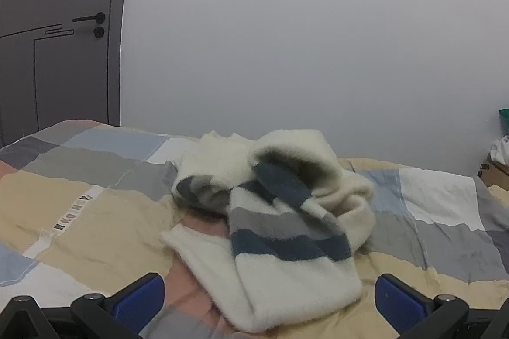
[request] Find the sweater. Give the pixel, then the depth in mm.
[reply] (x=271, y=232), 468 mm
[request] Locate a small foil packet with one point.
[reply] not in view
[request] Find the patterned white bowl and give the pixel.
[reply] no patterned white bowl in this image
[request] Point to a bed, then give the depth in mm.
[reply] (x=66, y=228), 463 mm
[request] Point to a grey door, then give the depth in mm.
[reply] (x=53, y=36), 1178 mm
